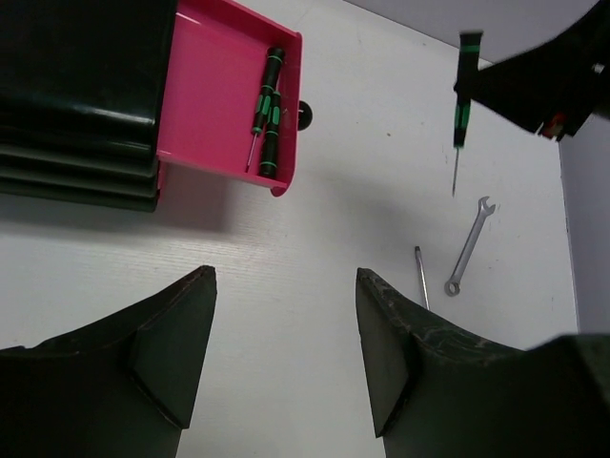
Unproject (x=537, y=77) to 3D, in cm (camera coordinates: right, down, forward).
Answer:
(18.0, -11.7, 27.9)

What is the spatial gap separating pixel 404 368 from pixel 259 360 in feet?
1.269

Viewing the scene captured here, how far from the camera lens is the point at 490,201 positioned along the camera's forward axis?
24.59 inches

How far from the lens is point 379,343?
0.105 m

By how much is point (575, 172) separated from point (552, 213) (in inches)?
5.50

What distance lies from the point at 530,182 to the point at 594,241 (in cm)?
16.6

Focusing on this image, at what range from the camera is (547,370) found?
3.9cm

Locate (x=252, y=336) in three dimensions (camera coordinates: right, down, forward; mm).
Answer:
(-54, 123, 443)

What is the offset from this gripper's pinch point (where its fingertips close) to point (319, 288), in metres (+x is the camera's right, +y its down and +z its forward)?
(0.034, 0.056, 0.336)

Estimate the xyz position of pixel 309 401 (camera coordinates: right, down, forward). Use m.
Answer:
(0.014, 0.204, 0.451)

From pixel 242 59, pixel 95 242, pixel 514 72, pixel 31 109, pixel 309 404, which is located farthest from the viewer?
pixel 309 404

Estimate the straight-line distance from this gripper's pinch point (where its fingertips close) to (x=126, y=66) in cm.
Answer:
22.0

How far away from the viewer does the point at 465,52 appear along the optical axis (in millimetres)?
313

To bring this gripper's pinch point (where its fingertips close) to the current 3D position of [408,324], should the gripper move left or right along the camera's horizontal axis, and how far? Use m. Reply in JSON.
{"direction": "right", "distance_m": 0.031}

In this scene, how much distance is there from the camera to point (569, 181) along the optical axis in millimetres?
743

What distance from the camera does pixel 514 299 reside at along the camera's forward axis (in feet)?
1.966

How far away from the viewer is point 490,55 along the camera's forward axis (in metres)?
0.683

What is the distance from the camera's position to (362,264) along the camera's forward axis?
1.689 ft

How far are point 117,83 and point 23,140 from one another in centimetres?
7.6

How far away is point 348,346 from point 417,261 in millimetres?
165

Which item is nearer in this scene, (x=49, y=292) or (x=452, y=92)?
(x=49, y=292)

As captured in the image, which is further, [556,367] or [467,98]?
[467,98]

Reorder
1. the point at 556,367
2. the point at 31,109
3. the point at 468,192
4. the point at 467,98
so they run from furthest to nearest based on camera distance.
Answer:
the point at 468,192, the point at 467,98, the point at 31,109, the point at 556,367

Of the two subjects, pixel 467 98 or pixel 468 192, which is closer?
pixel 467 98

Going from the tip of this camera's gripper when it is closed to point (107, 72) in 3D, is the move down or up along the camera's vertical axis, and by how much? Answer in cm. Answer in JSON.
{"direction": "up", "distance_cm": 13.1}

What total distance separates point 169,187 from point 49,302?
0.572 ft

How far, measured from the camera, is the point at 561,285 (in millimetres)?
645
